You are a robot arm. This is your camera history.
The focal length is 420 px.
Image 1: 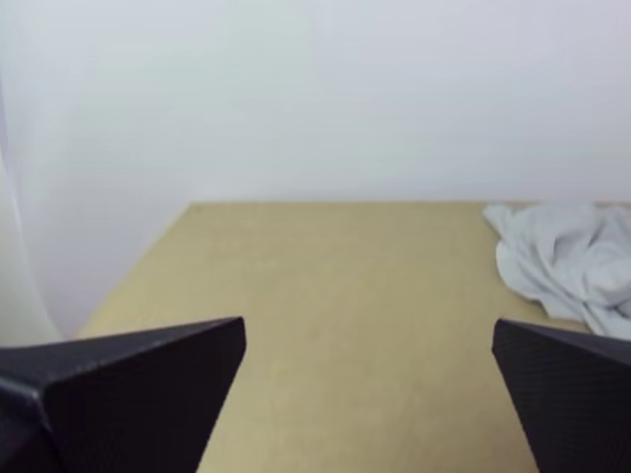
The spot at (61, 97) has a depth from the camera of 0.55 metres.
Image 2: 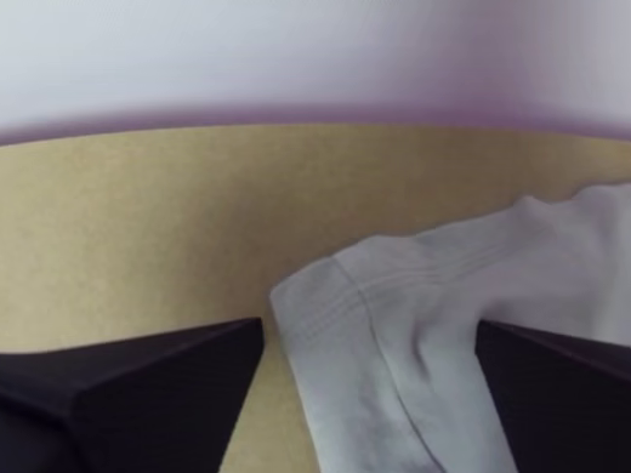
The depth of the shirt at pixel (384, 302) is 0.12 metres.
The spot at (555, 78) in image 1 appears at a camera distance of 0.48 metres.
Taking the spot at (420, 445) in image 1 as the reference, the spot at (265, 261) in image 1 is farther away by 0.22 metres.
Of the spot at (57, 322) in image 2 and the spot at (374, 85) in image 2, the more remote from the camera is the spot at (374, 85) in image 2.
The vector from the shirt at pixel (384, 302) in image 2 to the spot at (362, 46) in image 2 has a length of 0.09 metres.
